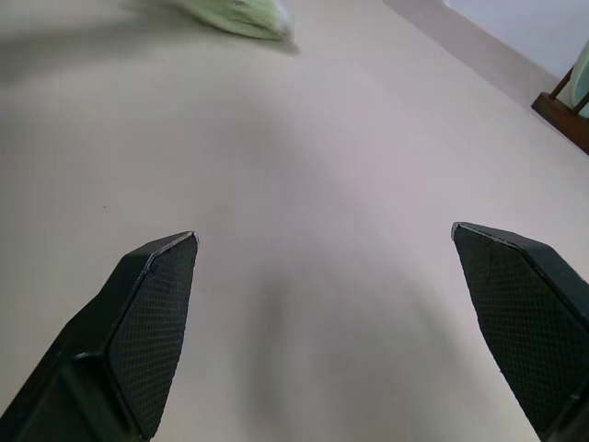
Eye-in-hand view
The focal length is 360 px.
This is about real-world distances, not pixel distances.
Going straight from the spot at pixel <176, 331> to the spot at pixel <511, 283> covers 7.4 centimeters.
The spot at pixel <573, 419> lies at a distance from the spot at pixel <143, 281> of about 8.0 centimeters.
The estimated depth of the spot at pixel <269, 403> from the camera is 14.7 centimeters.
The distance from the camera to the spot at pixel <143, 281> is 6.8 centimeters.
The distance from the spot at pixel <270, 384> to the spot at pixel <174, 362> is 8.3 centimeters.
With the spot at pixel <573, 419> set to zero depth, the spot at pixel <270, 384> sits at 9.1 centimeters.
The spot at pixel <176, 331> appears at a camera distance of 8.3 centimeters.
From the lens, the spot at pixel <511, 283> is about 7.6 centimeters away.
